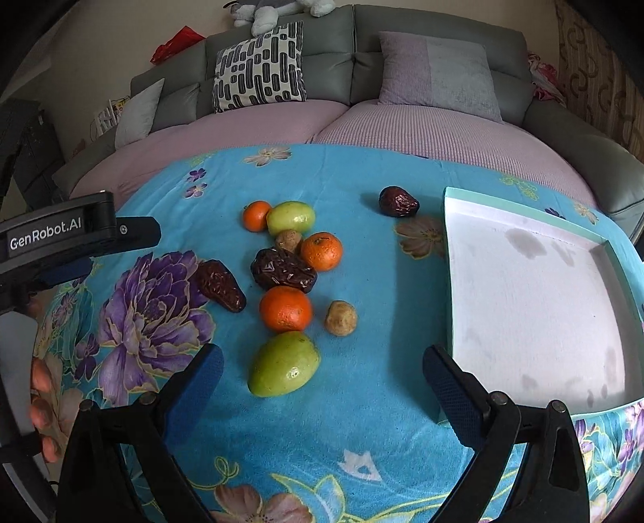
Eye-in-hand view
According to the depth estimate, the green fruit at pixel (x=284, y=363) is 14.1 cm from the camera.
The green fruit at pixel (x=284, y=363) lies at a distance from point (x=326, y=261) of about 9.5 cm.
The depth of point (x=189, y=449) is 12.3 cm.
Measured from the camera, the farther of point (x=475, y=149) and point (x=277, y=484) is point (x=475, y=149).
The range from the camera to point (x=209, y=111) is 91.5 cm.
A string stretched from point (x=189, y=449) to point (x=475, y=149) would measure 60.2 cm.
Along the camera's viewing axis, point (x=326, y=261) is 20.5 cm out.
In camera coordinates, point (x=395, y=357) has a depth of 16.1 cm.
